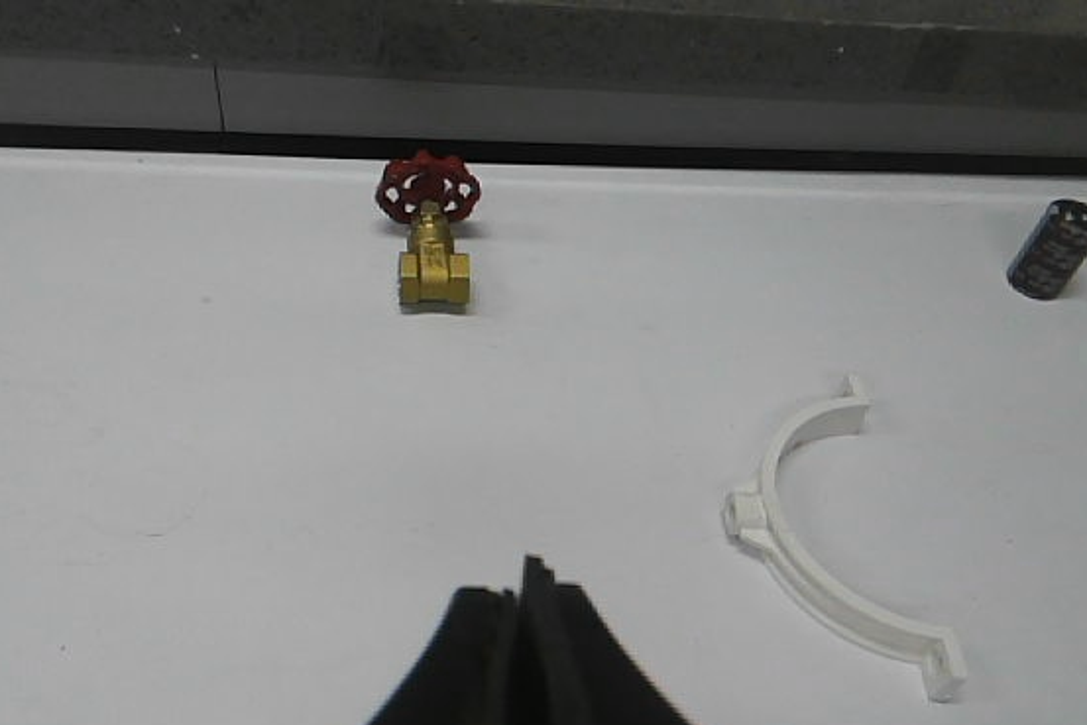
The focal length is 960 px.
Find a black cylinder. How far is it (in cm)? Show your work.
Position in the image: (1070, 226)
Edges: (1033, 232), (1077, 265)
Span in pixels = √((1077 − 1033)² + (265 − 232)²) = 55 px
Actual span ≈ 2.7 cm
Depth = focal length × actual span ÷ span in pixels = 960 × 2.7 ÷ 55 = 47.1 cm
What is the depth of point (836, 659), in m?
0.367
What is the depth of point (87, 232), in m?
0.475
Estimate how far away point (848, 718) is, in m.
0.351
